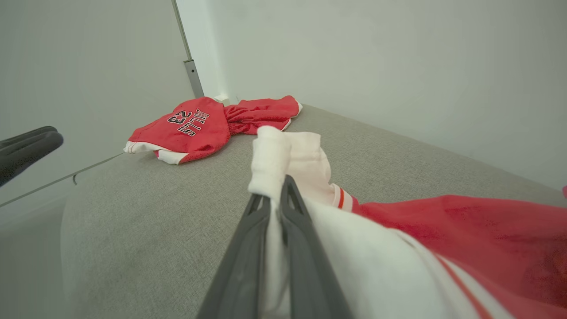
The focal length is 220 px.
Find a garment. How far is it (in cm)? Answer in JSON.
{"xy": [189, 133], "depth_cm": 35.7}
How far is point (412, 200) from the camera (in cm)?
21.1
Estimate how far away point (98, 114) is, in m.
0.808
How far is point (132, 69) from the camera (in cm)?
82.3
